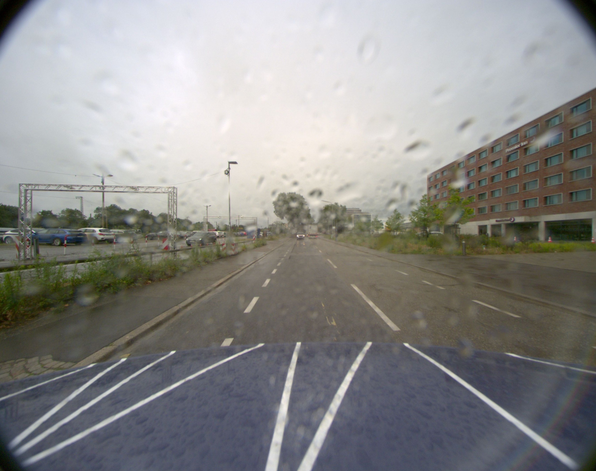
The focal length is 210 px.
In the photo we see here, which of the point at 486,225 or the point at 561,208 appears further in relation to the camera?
the point at 486,225

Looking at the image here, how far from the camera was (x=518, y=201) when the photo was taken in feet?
123

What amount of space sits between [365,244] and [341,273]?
16.9 m

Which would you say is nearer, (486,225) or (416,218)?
(416,218)

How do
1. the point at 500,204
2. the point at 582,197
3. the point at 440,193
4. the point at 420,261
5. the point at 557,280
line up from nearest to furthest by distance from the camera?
the point at 557,280
the point at 420,261
the point at 582,197
the point at 500,204
the point at 440,193

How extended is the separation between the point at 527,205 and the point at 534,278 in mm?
43556

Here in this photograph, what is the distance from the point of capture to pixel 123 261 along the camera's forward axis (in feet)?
20.1

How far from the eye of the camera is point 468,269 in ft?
28.4

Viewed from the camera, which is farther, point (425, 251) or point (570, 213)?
point (570, 213)

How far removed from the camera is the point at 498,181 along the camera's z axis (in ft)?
136

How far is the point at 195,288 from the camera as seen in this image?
6.47 metres

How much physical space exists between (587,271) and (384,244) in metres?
11.5

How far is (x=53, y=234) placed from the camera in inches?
696

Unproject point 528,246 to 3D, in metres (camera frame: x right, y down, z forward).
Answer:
(15.56, 0.56, 14.18)

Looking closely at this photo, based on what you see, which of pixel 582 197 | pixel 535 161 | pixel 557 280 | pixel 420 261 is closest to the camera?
pixel 557 280

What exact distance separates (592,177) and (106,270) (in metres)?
49.9

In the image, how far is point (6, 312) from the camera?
351 cm

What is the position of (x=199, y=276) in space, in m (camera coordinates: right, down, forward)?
(-3.82, 1.48, 8.01)

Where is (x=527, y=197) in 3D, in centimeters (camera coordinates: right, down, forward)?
(3946, -704, 3623)

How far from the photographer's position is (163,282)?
22.7ft

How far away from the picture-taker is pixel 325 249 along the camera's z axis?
1722cm

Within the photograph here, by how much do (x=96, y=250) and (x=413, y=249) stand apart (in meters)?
23.2

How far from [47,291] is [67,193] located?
28.3 ft
